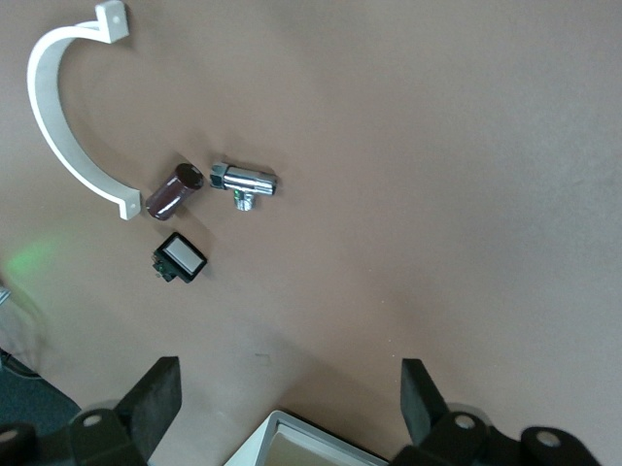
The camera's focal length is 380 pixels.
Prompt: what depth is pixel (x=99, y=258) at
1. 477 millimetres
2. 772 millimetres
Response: 1

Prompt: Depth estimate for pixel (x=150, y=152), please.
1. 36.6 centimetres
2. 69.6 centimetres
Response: 1

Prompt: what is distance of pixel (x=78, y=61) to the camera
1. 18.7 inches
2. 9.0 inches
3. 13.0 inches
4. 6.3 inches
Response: 3

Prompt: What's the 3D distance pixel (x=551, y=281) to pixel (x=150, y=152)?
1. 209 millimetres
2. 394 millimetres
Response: 2

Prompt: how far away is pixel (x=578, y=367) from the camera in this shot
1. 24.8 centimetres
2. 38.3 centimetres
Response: 2

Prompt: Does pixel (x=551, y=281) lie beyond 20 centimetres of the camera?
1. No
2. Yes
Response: 2

